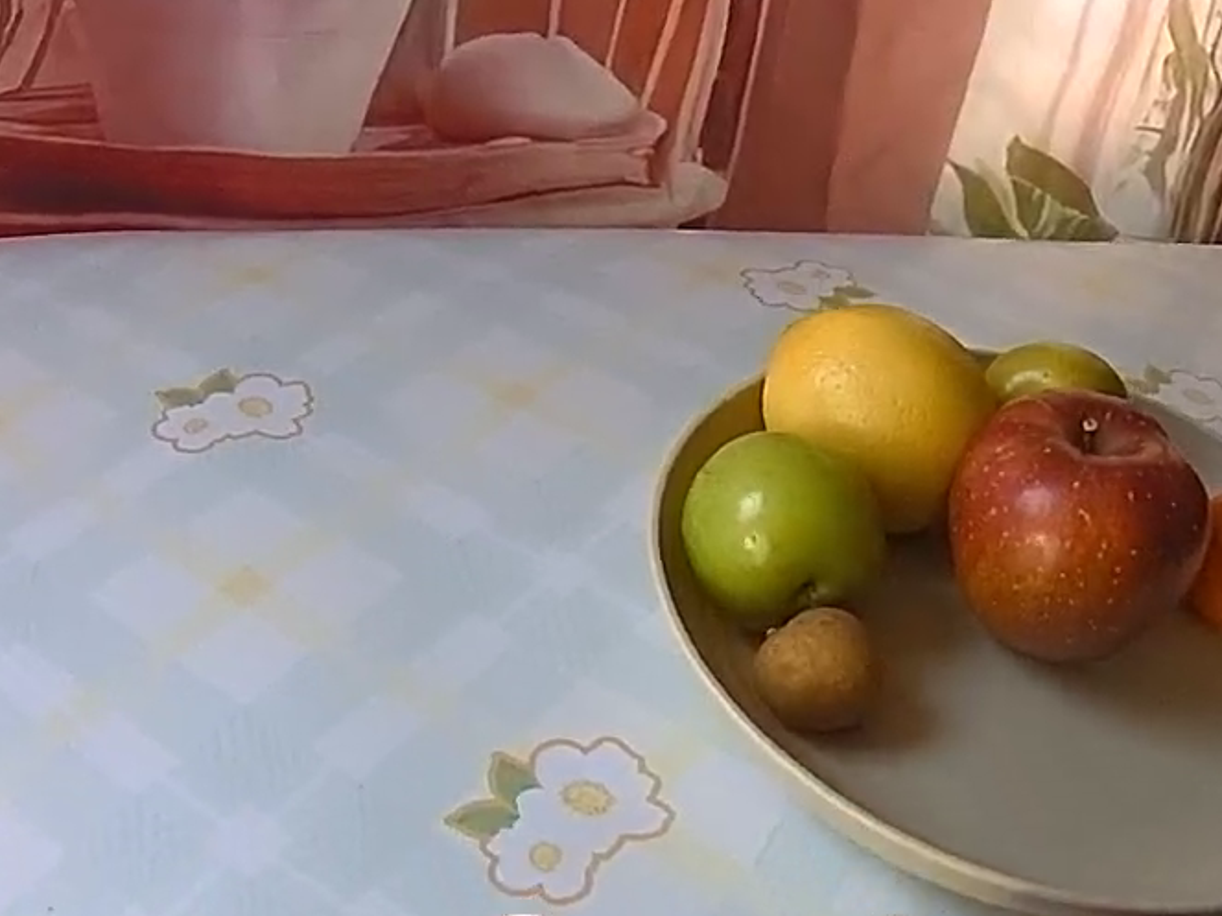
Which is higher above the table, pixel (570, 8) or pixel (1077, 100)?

pixel (570, 8)

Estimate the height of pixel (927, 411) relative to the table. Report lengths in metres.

0.049 m

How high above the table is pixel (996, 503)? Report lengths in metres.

0.050 m

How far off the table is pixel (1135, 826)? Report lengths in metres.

0.000 m

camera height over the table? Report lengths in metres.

0.220 m

